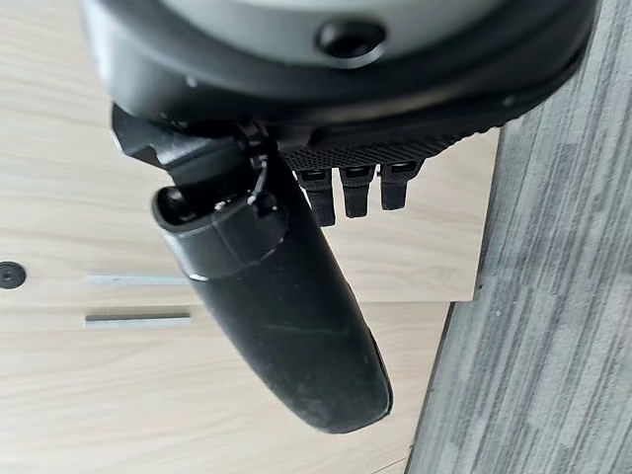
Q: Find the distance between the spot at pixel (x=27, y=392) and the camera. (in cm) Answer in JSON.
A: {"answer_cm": 29.2}
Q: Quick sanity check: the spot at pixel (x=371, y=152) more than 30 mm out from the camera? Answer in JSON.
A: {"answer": true}
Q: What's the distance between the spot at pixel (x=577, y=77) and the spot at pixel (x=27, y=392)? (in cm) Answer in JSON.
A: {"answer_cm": 93.3}
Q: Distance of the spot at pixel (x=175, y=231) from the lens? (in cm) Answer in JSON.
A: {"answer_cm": 5.6}
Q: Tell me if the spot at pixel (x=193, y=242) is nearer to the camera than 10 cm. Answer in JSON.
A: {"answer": true}
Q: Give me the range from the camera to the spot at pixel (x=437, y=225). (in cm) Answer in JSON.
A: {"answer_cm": 58.1}
